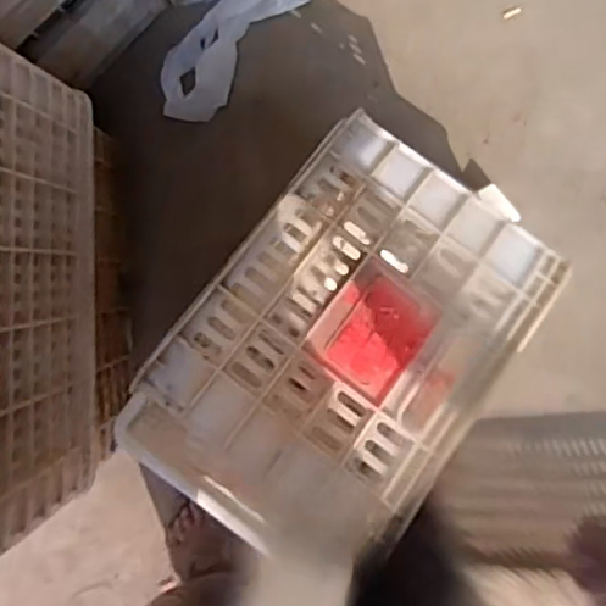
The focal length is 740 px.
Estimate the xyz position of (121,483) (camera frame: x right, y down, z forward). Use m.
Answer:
(-0.285, 0.278, 1.341)

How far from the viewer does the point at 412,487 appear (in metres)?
0.755

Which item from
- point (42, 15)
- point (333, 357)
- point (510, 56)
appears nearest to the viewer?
point (333, 357)

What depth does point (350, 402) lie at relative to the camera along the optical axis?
751 mm

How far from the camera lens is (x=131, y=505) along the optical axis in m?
1.352

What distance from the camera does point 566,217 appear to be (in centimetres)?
123.5

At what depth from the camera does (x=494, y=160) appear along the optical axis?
126.3 centimetres

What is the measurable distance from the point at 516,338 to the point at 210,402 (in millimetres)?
301

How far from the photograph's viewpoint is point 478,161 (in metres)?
1.264

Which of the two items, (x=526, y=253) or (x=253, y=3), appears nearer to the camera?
(x=526, y=253)

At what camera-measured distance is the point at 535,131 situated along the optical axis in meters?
1.247

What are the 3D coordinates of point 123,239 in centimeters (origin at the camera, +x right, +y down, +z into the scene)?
(-29.0, -11.3, 127.5)

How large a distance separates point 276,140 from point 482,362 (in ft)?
2.174

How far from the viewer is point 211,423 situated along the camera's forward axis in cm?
74.4

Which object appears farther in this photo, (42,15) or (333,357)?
(42,15)

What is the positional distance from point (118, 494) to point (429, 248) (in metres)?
0.797

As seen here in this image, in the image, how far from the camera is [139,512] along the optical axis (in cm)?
135.8

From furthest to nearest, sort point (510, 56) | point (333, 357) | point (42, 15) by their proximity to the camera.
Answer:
1. point (510, 56)
2. point (42, 15)
3. point (333, 357)

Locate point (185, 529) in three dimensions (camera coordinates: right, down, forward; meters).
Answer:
(-0.174, 0.342, 1.302)

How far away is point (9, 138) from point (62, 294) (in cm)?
20.6

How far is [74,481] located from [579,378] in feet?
2.563

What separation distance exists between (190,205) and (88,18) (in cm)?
34.6

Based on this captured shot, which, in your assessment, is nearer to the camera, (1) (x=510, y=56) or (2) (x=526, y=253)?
(2) (x=526, y=253)
